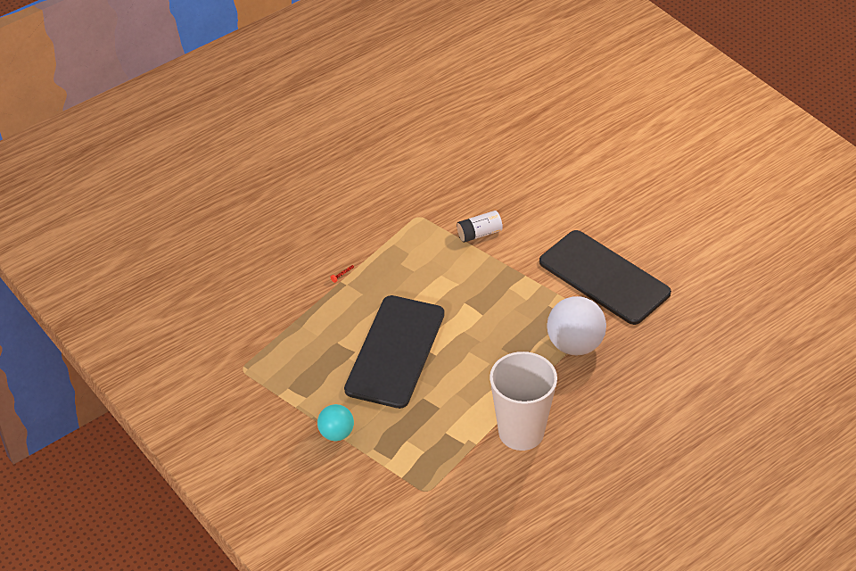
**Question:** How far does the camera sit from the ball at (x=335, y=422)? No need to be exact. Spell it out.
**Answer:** One hundred seventy-eight centimetres

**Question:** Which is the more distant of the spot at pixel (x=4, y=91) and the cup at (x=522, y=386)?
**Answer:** The spot at pixel (x=4, y=91)

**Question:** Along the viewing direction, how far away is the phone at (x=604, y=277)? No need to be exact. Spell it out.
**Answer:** One hundred ninety-six centimetres

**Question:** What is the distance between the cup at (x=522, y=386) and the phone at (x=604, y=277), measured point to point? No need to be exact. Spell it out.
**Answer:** Twenty-three centimetres

